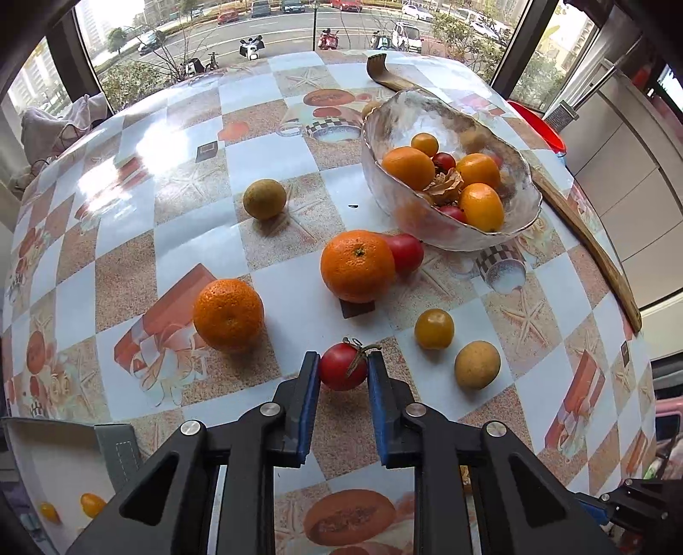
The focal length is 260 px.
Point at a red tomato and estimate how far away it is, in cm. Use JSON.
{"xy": [342, 372], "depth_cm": 11.0}
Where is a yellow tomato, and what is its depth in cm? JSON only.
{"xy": [434, 329], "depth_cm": 12.9}
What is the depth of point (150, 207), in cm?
15.8
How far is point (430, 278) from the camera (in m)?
0.157
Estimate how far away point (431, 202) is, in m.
0.153
